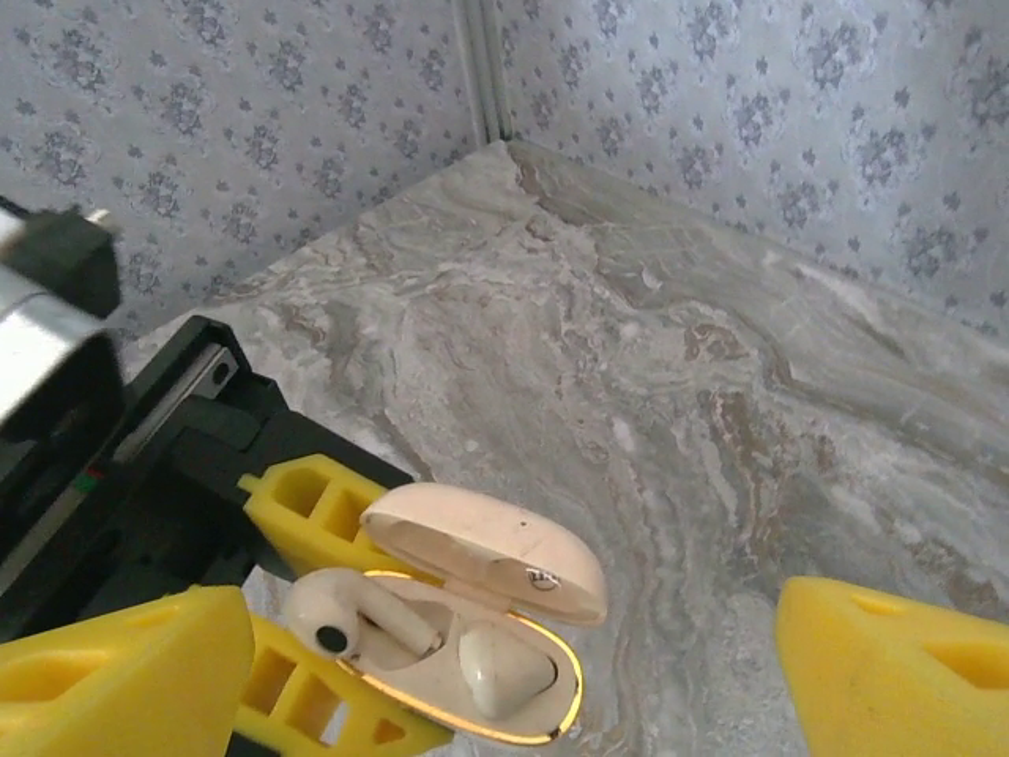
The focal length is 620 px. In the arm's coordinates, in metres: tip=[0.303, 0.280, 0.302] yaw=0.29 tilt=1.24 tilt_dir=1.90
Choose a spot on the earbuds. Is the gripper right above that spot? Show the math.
Earbuds: at (508, 674)
Going straight down, the gripper lands at: (533, 684)
Gap right in the image ~ -0.004 m
Gap up in the image ~ 0.001 m
Image right, in the arm's axes = (cos(yaw), sin(yaw)) = (cos(0.29), sin(0.29)) = (0.958, 0.286)
Image up, in the arm's axes = (-sin(yaw), cos(yaw)) = (-0.286, 0.958)
Move = gap right * image right + gap up * image up = -0.004 * (0.958, 0.286) + 0.001 * (-0.286, 0.958) = (-0.004, 0.000) m
New position = tip + move = (0.303, 0.280) + (-0.004, 0.000) = (0.299, 0.280) m
Distance to move = sqrt((-0.004)**2 + 0.000**2) = 0.004 m
Lined up (within 0.02 m)? 0.004 < 0.02, so yes
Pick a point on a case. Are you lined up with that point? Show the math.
Case: at (544, 701)
Going straight down, the gripper lands at: (533, 684)
Gap right in the image ~ 0.002 m
Gap up in the image ~ -0.002 m
Image right, in the arm's axes = (cos(yaw), sin(yaw)) = (cos(0.29), sin(0.29)) = (0.958, 0.286)
Image up, in the arm's axes = (-sin(yaw), cos(yaw)) = (-0.286, 0.958)
Move = gap right * image right + gap up * image up = 0.002 * (0.958, 0.286) + (-0.002) * (-0.286, 0.958) = (0.002, -0.001) m
New position = tip + move = (0.303, 0.280) + (0.002, -0.001) = (0.305, 0.279) m
Distance to move = sqrt(0.002**2 + (-0.001)**2) = 0.002 m
Lined up (within 0.02 m)? 0.002 < 0.02, so yes
